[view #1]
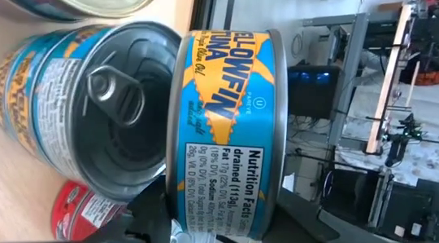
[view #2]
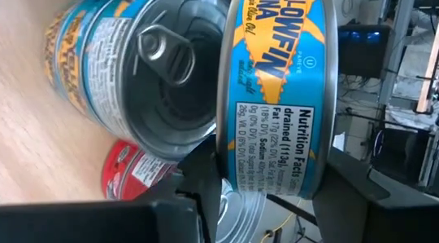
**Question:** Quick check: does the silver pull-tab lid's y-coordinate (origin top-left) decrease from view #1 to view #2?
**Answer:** yes

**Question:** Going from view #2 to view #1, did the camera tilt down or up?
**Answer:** up

